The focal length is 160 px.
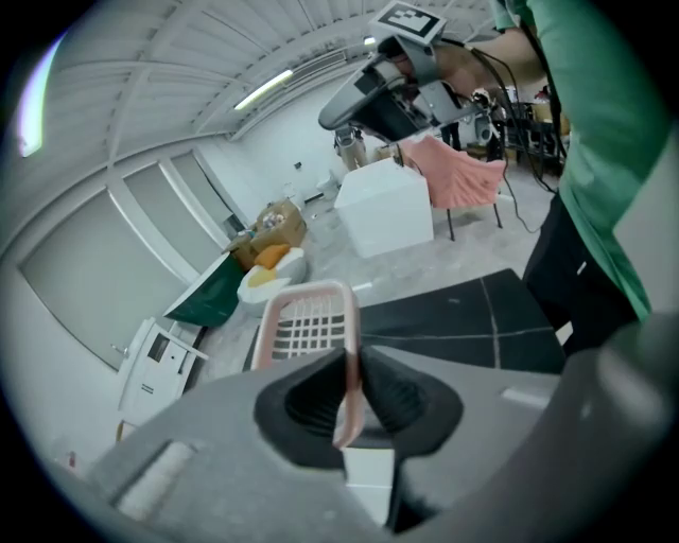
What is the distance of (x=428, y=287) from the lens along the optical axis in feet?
3.547

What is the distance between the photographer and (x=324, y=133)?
3.231 meters

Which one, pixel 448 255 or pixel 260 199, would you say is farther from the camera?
pixel 260 199

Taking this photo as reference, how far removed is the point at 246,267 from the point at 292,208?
1.242 m

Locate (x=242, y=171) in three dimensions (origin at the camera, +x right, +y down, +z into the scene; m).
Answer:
(-2.620, -2.444, 3.279)

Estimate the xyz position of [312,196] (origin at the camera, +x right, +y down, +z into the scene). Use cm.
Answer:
(-97.6, -205.0, 433.8)

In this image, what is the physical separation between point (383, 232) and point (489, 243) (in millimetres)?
927

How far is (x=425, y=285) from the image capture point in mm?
1103

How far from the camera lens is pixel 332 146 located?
11.268 feet

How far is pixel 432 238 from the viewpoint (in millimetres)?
1375

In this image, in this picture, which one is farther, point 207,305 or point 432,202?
point 207,305

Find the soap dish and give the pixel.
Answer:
[308,325]

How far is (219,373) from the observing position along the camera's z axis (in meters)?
1.237

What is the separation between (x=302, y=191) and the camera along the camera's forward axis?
13.911 ft

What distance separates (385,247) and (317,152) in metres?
3.613

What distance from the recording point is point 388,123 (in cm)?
14.6

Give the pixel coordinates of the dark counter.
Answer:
(468, 325)

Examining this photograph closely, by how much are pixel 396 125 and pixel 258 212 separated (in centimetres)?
428.0

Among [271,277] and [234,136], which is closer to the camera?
[271,277]
